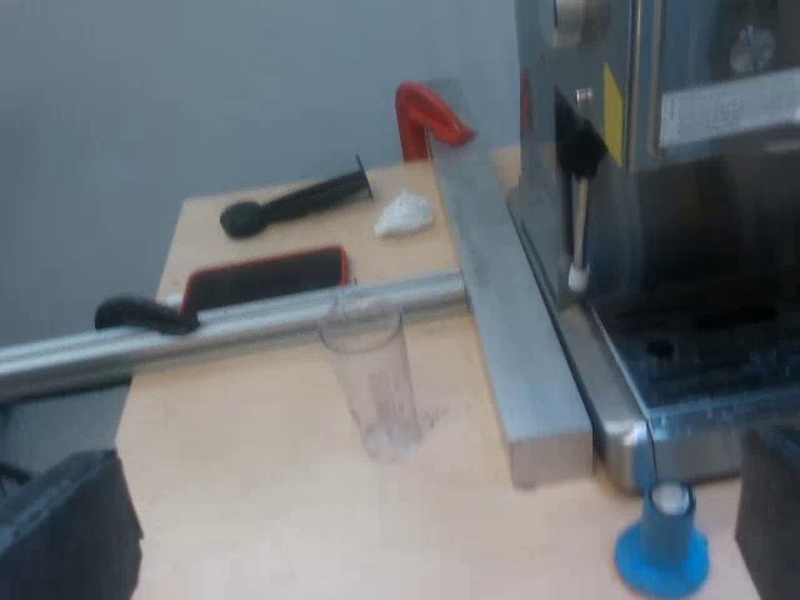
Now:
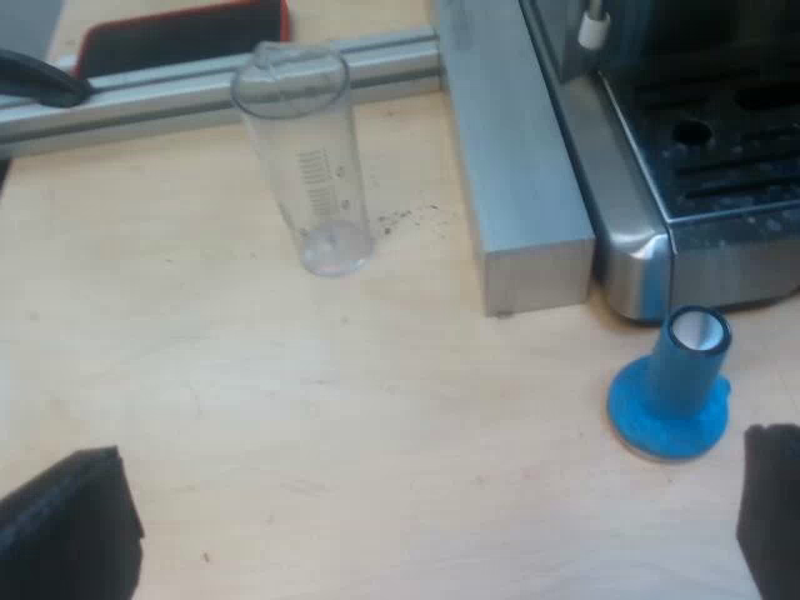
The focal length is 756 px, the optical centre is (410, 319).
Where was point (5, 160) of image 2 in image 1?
[129, 377]
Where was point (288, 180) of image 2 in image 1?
[361, 390]
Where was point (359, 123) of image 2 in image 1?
[408, 341]
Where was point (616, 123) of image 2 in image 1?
[603, 340]
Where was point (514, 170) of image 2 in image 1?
[528, 377]
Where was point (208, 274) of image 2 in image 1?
[292, 462]
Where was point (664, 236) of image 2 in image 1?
[644, 426]
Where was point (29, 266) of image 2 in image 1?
[150, 461]
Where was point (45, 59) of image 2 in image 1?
[157, 296]
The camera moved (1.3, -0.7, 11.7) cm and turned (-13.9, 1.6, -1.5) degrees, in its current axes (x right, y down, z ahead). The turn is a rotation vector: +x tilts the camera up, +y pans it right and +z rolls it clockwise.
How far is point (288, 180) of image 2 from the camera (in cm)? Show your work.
Match in image 1: (361, 390)
Lens distortion: small
Without the rotation = (361, 390) rotated by (13.9, -1.6, 1.5) degrees = (340, 204)
Disparity in x = 340 - 288 = 52 px
Pixels from centre = 340 - 410 = -70 px
Depth = (focal length × move right - pixels from centre × move ahead) / disparity = (756 × 1.3 - (-70) × 11.7) / 52 = (982.8 - (-819)) / 52 = 1801.8 / 52 = 34.6 cm
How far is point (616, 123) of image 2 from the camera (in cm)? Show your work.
Match in image 1: (603, 340)
Lens distortion: small
Without the rotation = (603, 340) rotated by (13.9, -1.6, 1.5) degrees = (586, 159)
Disparity in y = 159 - 123 = 36 px
Pixels from centre = 159 - 319 = -160 px
Depth = (focal length × move down - pixels from centre × move ahead) / disparity = (756 × (-0.7) - (-160) × 11.7) / 36 = (-529.2 - (-1872)) / 36 = 1342.8 / 36 = 37.3 cm
